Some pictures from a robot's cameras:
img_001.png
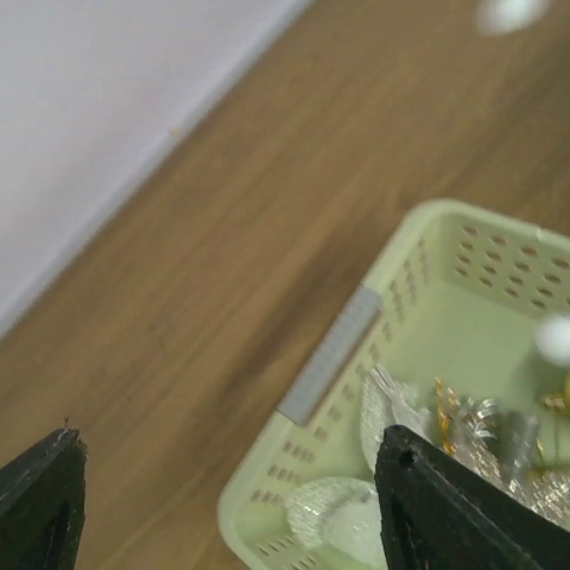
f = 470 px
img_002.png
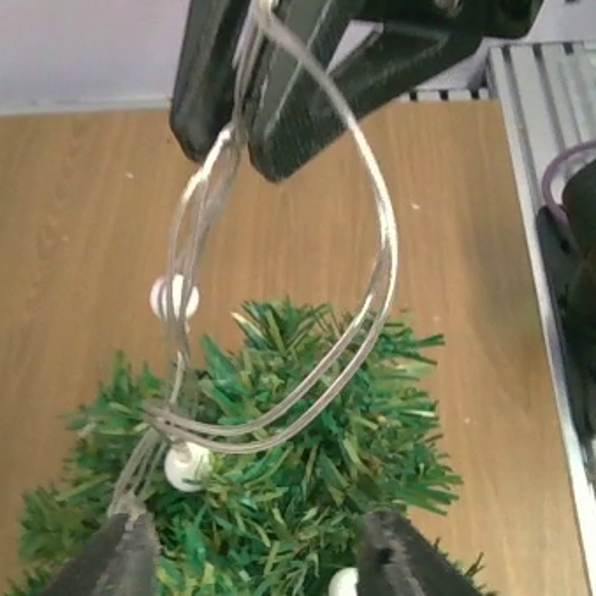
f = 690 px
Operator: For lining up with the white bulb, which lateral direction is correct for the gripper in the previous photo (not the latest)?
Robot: right
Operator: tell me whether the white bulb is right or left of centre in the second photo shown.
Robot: left
